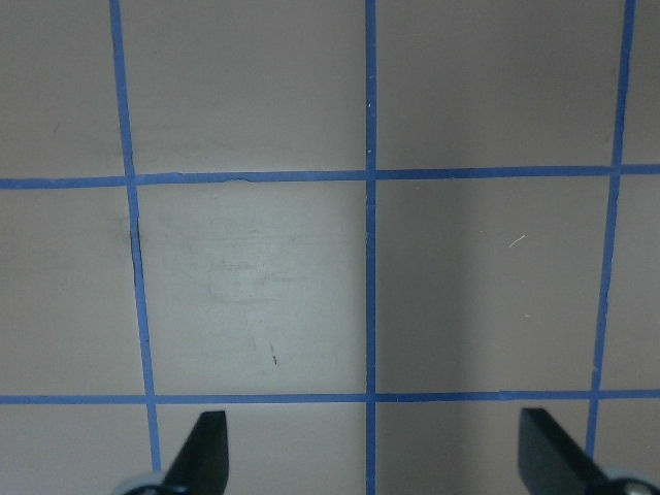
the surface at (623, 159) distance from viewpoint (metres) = 0.47
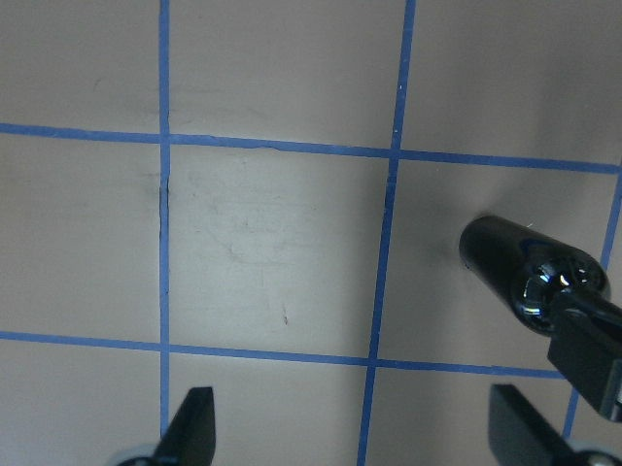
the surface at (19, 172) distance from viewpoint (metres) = 0.48
